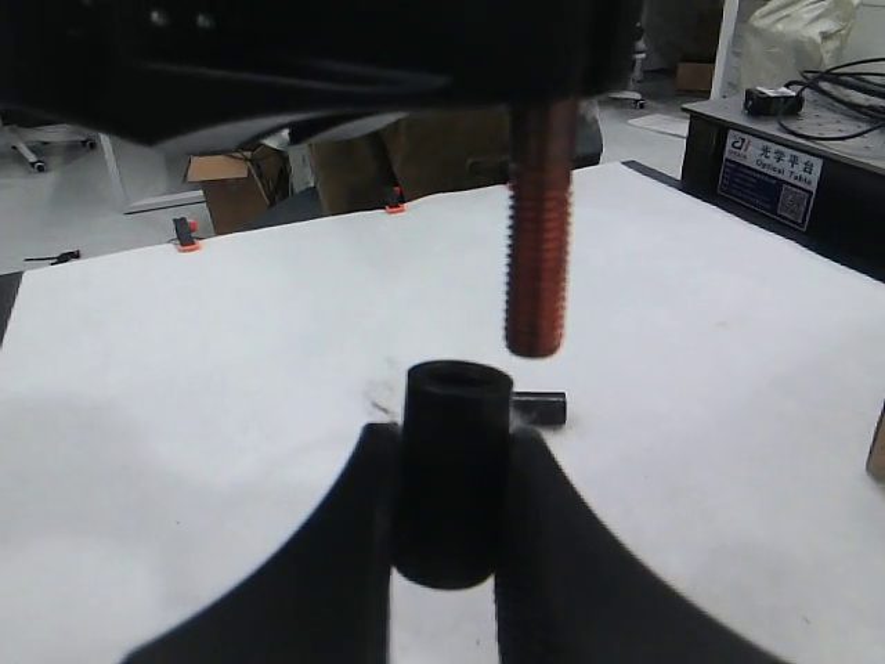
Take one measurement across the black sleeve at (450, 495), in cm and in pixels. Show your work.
Real size ≈ 3.6 cm
Edge pixels: (441, 589), (463, 362)
Apparent size = √((463 − 441)² + (589 − 362)²) = 228 px
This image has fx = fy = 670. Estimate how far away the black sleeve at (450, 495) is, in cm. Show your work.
Distance = focal length × real size / apparent size = 670 × 3.6 / 228 = 10.6 cm
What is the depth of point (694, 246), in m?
0.574
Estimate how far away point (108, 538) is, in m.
0.320
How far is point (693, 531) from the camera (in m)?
0.309
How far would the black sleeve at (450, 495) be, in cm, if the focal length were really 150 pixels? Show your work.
Distance = focal length × real size / apparent size = 150 × 3.6 / 228 = 2.4 cm
